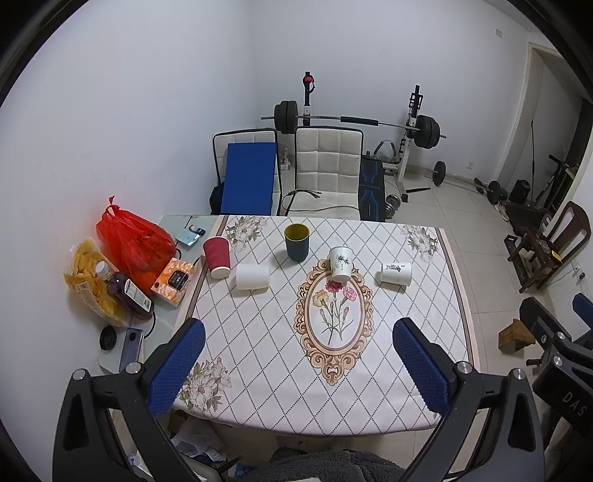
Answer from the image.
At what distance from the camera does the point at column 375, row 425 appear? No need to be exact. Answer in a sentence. The point at column 375, row 425 sits 417 millimetres from the camera.
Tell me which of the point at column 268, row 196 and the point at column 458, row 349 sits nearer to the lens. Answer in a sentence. Comparing the point at column 268, row 196 and the point at column 458, row 349, the smaller distance from the camera belongs to the point at column 458, row 349.
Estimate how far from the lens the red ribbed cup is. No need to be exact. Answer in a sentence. The red ribbed cup is at a depth of 694 millimetres.
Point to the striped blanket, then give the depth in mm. The camera can't see the striped blanket from here.
